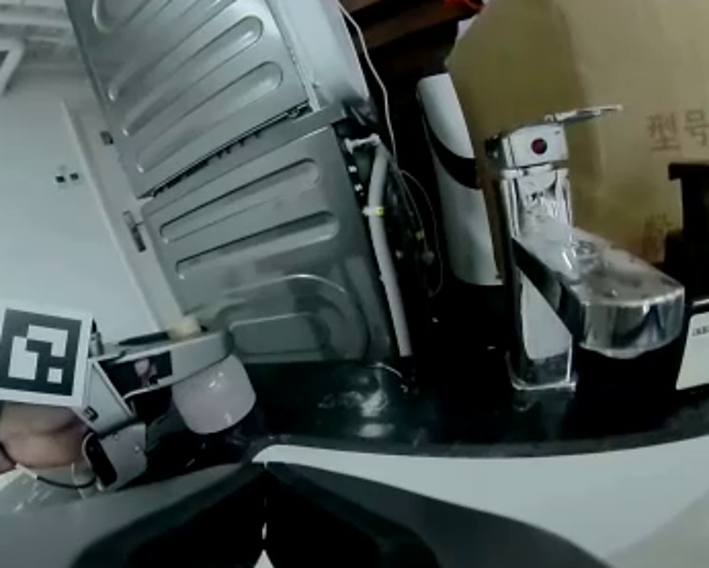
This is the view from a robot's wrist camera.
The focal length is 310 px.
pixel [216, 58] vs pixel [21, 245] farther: Pixel [21, 245].
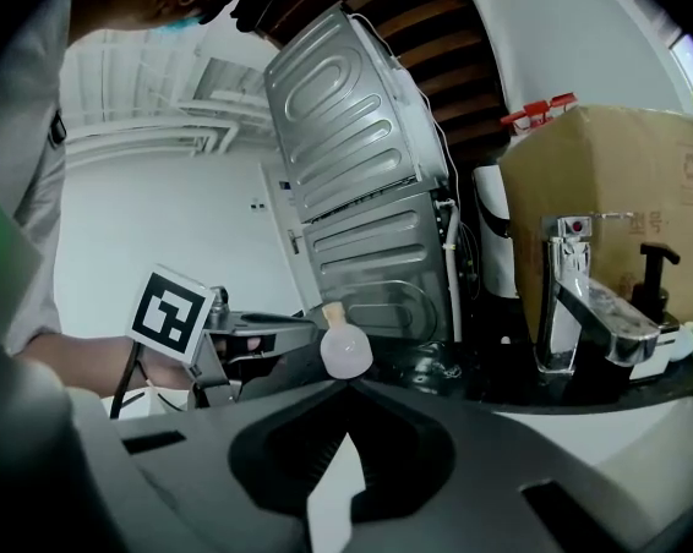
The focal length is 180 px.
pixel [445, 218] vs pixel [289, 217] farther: Pixel [289, 217].
